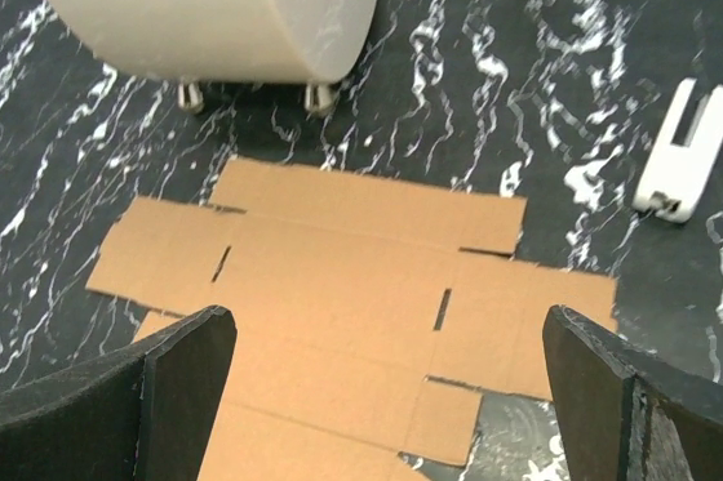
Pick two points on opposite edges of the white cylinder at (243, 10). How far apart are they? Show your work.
Actual size ≈ 22.4 cm
Opposite edges: (54, 10), (373, 10)
Size in pixels = 373 - 54 = 319 px
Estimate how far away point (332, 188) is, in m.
0.439
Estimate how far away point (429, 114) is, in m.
0.457
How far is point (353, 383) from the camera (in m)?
0.360
